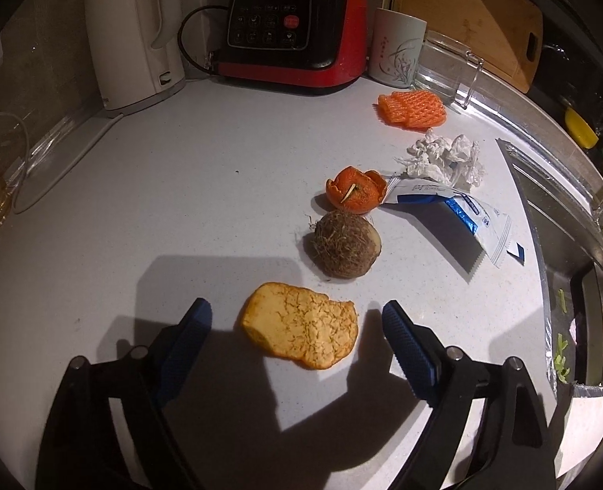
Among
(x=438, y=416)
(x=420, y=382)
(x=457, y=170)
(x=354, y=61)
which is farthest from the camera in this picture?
(x=354, y=61)

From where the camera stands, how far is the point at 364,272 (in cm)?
12.2

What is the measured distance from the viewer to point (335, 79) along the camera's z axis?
251mm

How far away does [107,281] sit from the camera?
11.9cm

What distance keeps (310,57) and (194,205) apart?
0.722ft

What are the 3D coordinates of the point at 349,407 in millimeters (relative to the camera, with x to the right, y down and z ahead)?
(23, 77, 95)

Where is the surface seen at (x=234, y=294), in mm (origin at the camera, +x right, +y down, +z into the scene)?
(-36, 27, 124)

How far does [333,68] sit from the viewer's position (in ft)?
0.78

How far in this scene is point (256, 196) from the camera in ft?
0.53

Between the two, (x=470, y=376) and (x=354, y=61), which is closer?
(x=470, y=376)

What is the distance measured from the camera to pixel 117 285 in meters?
0.12

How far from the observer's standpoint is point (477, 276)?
0.450 ft

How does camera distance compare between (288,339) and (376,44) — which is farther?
(376,44)

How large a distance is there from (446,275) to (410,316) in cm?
4.2

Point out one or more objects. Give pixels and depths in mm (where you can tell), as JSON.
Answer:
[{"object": "orange peel", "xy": [355, 191], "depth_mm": 141}, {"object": "hairy brown root", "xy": [345, 244], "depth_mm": 116}, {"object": "flat yellow fruit peel", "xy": [300, 324], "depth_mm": 105}, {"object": "crumpled tissue", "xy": [446, 157], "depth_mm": 160}, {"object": "white kettle", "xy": [131, 49]}]

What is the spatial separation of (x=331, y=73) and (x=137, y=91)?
0.866ft

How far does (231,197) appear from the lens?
16.2 centimetres

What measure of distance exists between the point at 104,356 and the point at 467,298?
226mm
